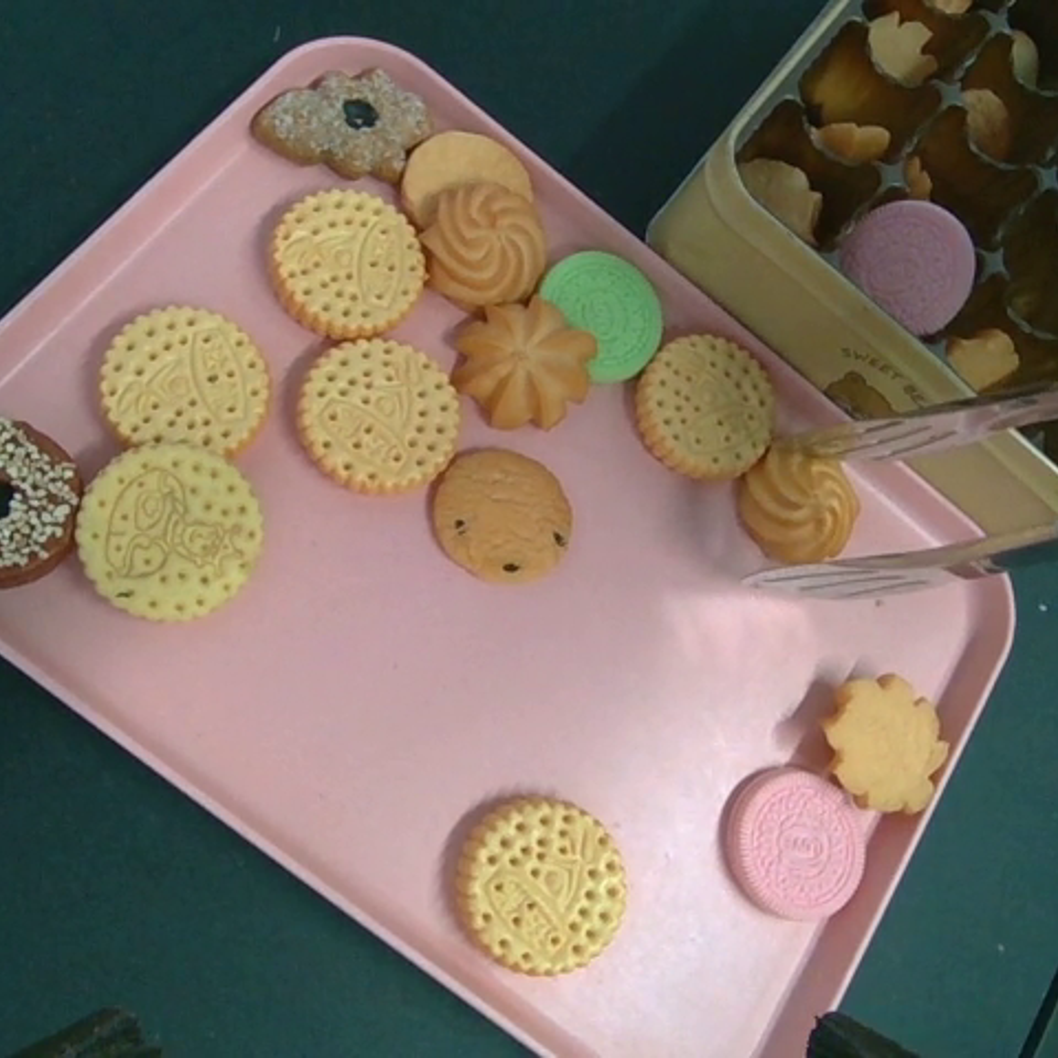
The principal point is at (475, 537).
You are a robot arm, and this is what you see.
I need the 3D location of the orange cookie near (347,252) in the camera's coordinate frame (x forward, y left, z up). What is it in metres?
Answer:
(0.290, 0.039, 0.086)
